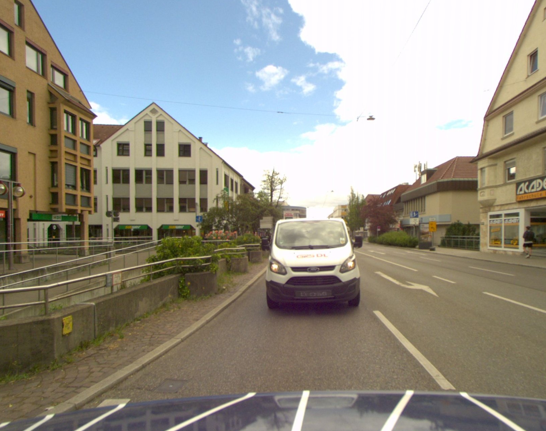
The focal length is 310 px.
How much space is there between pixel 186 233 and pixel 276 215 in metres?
14.4

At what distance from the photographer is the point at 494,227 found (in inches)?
825

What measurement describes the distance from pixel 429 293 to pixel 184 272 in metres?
6.32

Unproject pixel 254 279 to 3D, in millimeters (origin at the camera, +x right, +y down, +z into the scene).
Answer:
(-610, 2341, 11051)

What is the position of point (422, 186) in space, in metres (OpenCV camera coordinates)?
(21.34, -4.11, 41.82)

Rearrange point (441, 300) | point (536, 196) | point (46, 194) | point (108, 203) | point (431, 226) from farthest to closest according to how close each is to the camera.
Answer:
point (108, 203), point (431, 226), point (46, 194), point (536, 196), point (441, 300)

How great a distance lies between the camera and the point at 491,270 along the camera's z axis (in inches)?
492

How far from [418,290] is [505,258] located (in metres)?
13.3

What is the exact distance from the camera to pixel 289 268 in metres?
5.78

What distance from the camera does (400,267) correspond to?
13.4m

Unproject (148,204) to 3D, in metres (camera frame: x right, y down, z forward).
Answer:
(-14.35, -1.13, 38.25)

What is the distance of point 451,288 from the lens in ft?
26.6

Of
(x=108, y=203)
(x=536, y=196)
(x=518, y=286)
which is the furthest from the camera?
(x=108, y=203)

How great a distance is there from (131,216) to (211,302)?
34111mm

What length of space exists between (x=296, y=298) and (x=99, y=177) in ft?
130

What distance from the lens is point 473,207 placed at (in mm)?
34786

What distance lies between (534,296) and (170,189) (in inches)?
1449

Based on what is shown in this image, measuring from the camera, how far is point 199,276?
782 cm

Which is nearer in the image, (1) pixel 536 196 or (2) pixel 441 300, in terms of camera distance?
(2) pixel 441 300

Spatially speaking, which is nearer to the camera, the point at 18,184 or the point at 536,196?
the point at 536,196

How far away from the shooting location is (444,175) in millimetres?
36786

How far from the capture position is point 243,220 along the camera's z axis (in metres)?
30.3
